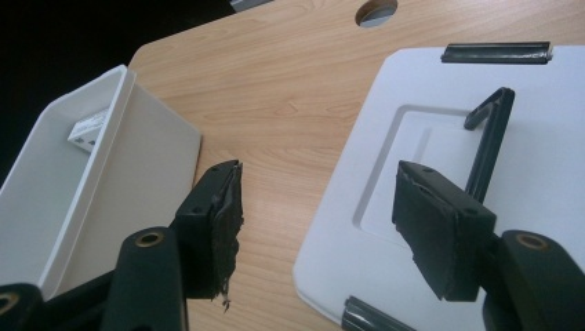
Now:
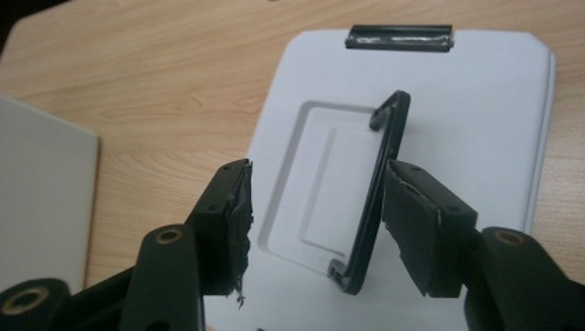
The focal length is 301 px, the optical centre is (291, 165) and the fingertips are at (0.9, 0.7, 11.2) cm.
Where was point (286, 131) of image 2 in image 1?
[382, 129]
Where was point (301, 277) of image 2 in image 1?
[396, 255]
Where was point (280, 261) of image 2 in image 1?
[374, 238]
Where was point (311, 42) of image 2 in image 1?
[407, 57]
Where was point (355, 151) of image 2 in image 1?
[450, 148]
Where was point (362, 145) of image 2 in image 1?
[457, 143]
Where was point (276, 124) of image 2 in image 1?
[373, 124]
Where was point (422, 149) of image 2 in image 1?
[522, 147]
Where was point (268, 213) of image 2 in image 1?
[363, 197]
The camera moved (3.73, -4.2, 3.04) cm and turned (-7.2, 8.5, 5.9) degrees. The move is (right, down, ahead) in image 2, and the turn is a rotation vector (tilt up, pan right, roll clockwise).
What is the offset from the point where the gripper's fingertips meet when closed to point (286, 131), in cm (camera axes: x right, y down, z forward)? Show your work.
In image 1: (382, 129)
Lens distortion: small
Corrected for the turn = (382, 129) rotated by (7.2, -8.5, -5.9) degrees = (331, 85)
Parallax in y = 85 − 131 = -46 px
Pixels from centre = 85 − 165 = -80 px
Depth = (focal length × move down − pixels from centre × move ahead) ÷ parallax = (301 × (-4.2) − (-80) × 3.04) ÷ (-46) = (-1264.2 − (-243.2)) ÷ (-46) = -1021 ÷ (-46) = 22.2 cm
Right of the camera = (x − centre x) × depth ÷ focal length = (286 − 291) × 22.2 ÷ 301 = -0.4 cm
Down from the camera = (y − centre y) × depth ÷ focal length = (131 − 165) × 22.2 ÷ 301 = -2.5 cm
From the fingertips = (right, down, depth) − fingertips = (-0.4, -2.5, 22.2) − (0.9, 0.7, 11.2) = (-1.3, -3.2, 11.0) cm
Between the fingers? no
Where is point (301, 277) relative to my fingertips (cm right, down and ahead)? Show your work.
In image 1: (396, 255)
Lens distortion: small
Corrected for the turn = (396, 255) rotated by (7.2, -8.5, -5.9) degrees = (352, 204)
Parallax in y = 204 − 277 = -73 px
Pixels from centre = 204 − 165 = 39 px
Depth = (focal length × move down − pixels from centre × move ahead) ÷ parallax = (301 × (-4.2) − 39 × 3.04) ÷ (-73) = (-1264.2 − 118.56) ÷ (-73) = -1382.76 ÷ (-73) = 18.9 cm
Right of the camera = (x − centre x) × depth ÷ focal length = (301 − 291) × 18.9 ÷ 301 = 0.6 cm
Down from the camera = (y − centre y) × depth ÷ focal length = (277 − 165) × 18.9 ÷ 301 = 7.0 cm
From the fingertips = (right, down, depth) − fingertips = (0.6, 7.0, 18.9) − (0.9, 0.7, 11.2) = (-0.3, 6.3, 7.7) cm
Between the fingers? no
